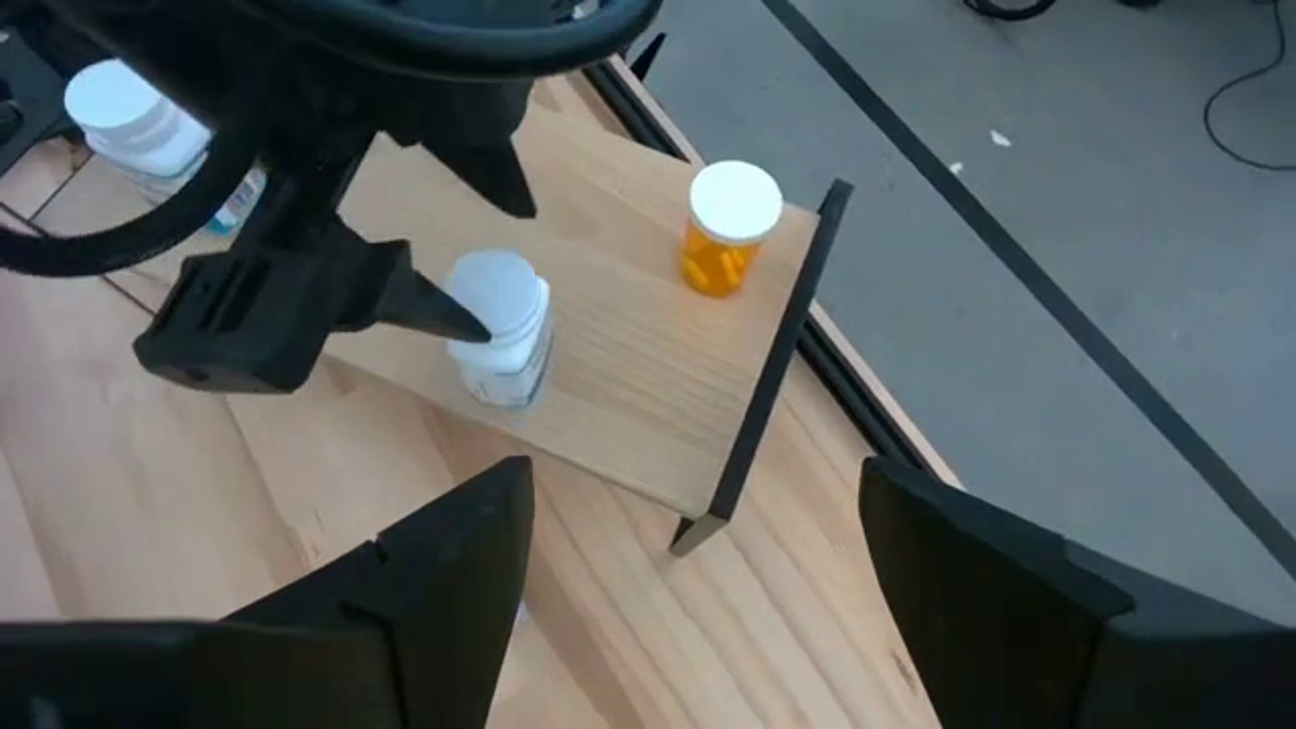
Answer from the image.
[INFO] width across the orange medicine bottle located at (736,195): 37 mm
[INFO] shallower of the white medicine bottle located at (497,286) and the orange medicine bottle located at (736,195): the white medicine bottle
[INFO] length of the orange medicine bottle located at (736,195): 72 mm
